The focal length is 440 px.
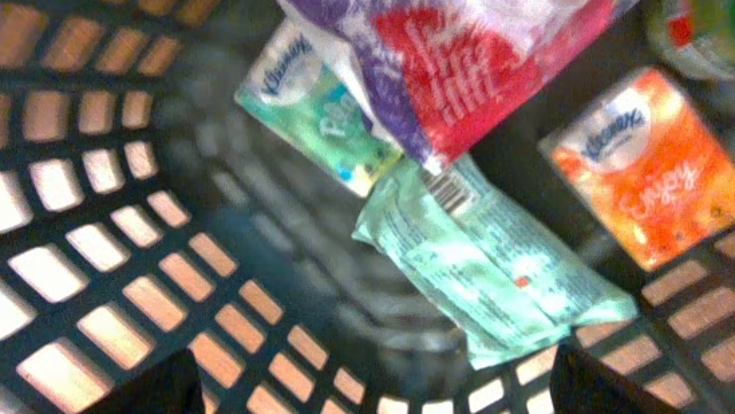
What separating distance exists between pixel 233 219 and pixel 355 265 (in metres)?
0.072

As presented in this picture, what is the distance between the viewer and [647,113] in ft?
0.561

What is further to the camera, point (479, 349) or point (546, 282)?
point (479, 349)

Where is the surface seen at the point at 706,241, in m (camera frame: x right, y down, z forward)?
(0.151, 0.016, 0.187)

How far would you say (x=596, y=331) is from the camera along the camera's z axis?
0.198m

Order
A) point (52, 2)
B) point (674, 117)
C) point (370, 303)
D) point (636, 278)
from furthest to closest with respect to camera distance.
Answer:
point (370, 303)
point (636, 278)
point (674, 117)
point (52, 2)

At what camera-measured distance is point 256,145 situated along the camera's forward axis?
231 mm

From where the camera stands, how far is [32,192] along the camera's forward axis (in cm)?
16.5

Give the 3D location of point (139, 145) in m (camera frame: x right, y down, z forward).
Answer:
(-0.112, -0.030, 0.216)

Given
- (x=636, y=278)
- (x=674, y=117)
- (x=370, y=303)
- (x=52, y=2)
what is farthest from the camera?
(x=370, y=303)

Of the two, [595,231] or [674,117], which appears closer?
[674,117]

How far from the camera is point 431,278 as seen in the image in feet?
0.647

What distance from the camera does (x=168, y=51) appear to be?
0.200m

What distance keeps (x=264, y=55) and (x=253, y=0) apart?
0.035m

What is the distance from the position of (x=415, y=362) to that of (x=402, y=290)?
0.045 meters

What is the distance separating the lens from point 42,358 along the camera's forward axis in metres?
0.142

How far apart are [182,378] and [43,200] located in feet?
0.408

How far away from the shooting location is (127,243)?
0.631 feet

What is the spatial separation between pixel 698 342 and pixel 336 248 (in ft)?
0.549

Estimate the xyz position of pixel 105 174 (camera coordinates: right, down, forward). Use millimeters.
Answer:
(-117, -14, 196)

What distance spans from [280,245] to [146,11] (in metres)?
0.128

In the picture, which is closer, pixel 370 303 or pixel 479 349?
pixel 479 349

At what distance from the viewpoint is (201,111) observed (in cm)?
22.9
